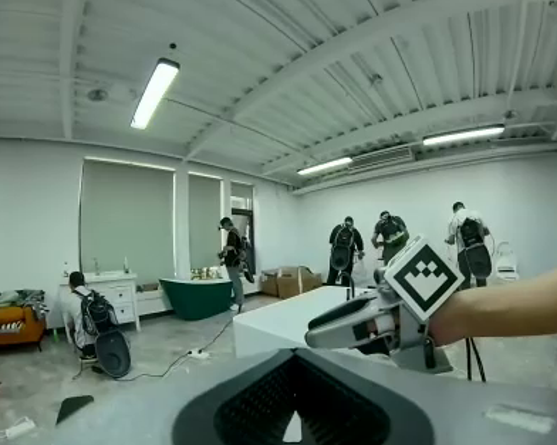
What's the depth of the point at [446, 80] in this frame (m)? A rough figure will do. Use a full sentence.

Along the camera's viewing axis, the point at [446, 80] is 1.9 meters out.

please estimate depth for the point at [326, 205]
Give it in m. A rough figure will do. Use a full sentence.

From the lens, the point at [326, 205] is about 5.2 meters away.

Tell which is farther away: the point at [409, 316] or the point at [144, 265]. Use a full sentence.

Of the two, the point at [409, 316] and the point at [144, 265], the farther is the point at [144, 265].

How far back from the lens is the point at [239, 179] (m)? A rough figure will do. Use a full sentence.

The distance from the camera to the point at [239, 179] is 4.7 meters.

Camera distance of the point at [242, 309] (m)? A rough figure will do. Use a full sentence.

Seen from the camera, the point at [242, 309] lies at a depth of 3.6 meters.

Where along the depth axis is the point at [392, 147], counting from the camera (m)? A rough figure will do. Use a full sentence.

Seen from the camera, the point at [392, 147] lies at a depth of 3.4 meters.

